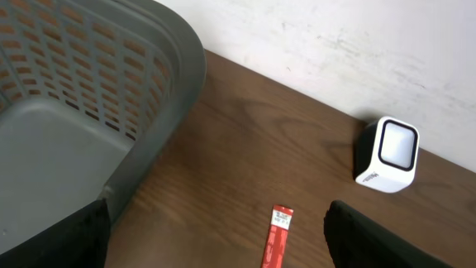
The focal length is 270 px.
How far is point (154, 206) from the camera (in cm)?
41.7
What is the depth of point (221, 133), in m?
0.51
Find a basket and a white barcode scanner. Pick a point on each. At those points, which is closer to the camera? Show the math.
Basket: pixel (78, 59), depth ≈ 32.6 cm
White barcode scanner: pixel (386, 146), depth ≈ 48.6 cm
Compare the depths: 32.6 < 48.6
Closer: basket
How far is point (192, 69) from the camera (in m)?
0.21
